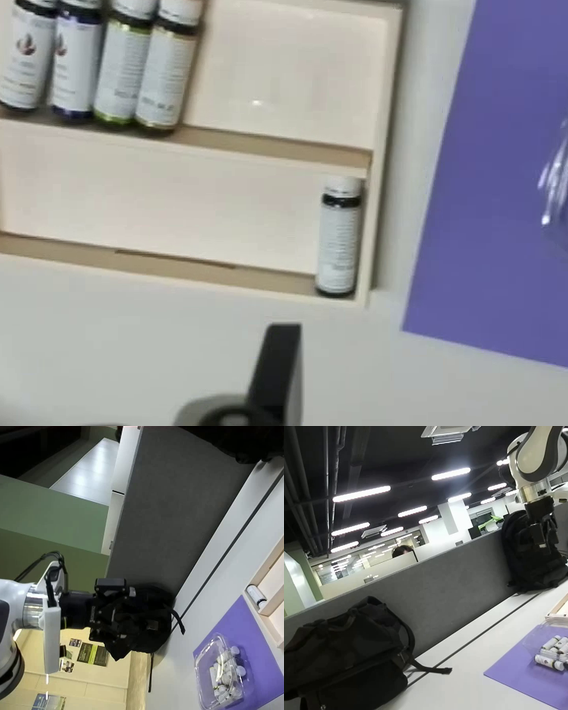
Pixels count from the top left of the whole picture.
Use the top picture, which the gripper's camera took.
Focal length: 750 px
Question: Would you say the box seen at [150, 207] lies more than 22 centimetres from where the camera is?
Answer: yes

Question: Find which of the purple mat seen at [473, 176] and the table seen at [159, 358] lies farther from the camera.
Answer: the table

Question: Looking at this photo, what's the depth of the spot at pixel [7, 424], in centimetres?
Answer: 58.3 centimetres

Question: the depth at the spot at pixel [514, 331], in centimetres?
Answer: 47.6 centimetres

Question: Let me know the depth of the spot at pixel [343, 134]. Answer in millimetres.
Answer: 450 millimetres

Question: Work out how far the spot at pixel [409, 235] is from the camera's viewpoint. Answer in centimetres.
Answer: 46.6 centimetres

